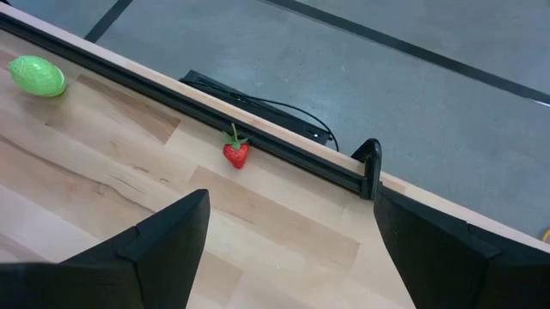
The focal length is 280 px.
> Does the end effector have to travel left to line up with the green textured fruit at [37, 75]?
Yep.
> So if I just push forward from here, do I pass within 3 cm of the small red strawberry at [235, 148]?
Nope.
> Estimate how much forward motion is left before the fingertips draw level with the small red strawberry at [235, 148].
Approx. 0.23 m.
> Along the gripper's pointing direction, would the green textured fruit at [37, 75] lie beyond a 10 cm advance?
Yep.
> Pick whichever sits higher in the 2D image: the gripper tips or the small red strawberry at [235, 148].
The small red strawberry at [235, 148].
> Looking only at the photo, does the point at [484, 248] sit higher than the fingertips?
Nope.
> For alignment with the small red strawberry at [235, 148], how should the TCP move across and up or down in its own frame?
Left by 0.06 m, down by 0.06 m.
